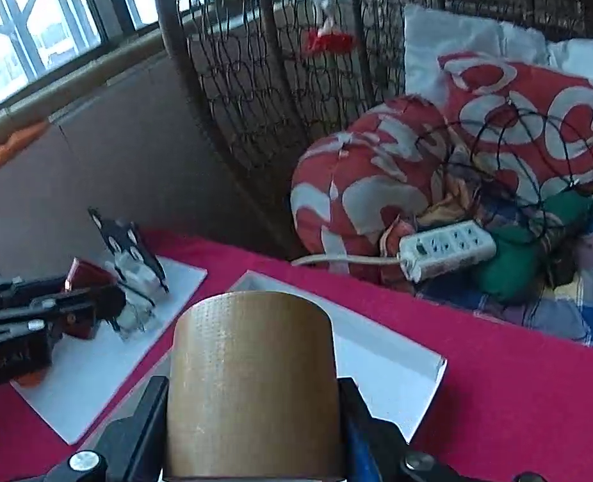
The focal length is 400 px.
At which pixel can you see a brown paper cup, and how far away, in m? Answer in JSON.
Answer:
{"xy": [251, 394], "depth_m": 0.084}

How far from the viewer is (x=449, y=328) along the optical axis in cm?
40.6

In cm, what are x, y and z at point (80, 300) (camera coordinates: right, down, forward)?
(-10.5, 2.8, 17.0)

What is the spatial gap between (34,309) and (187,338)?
101 mm

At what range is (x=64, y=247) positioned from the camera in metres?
0.515

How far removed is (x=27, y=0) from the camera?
51.4cm

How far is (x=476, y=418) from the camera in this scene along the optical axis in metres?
0.324

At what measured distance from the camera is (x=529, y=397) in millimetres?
326

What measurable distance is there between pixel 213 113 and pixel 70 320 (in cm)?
40.2

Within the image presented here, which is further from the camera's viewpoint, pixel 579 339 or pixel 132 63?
pixel 132 63

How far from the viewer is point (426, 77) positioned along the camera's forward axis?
703mm

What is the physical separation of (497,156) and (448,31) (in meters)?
0.284

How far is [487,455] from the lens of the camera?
0.295m

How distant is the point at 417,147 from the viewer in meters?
0.584

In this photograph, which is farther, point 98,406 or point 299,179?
point 299,179

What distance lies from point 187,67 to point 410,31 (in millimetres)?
497

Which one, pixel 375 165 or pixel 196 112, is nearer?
pixel 196 112

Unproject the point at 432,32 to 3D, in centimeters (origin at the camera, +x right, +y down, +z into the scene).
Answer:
(28.7, -43.0, 69.6)
